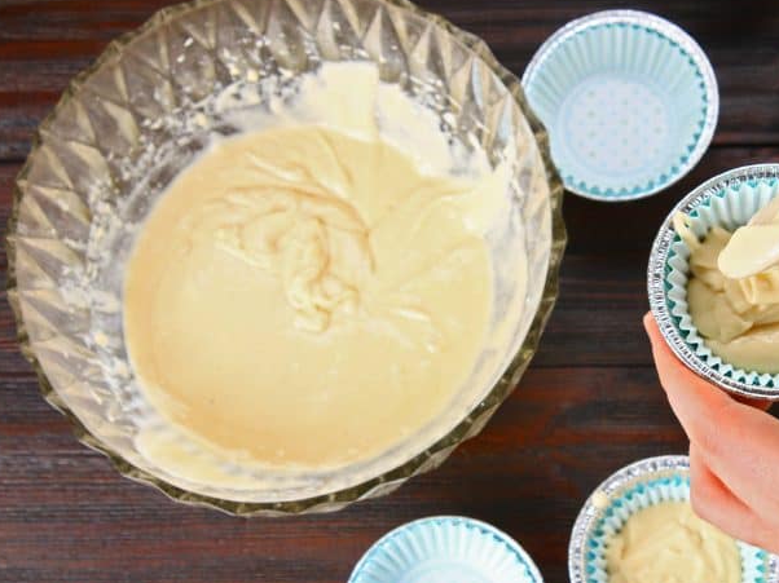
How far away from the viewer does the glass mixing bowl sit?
0.568 metres

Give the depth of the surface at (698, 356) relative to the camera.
0.507 metres

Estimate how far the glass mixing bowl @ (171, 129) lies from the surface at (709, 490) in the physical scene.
0.233 metres

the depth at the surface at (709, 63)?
0.611 metres

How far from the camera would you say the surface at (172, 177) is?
0.569 metres

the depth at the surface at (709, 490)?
0.516 metres

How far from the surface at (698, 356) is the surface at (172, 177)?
0.204 metres

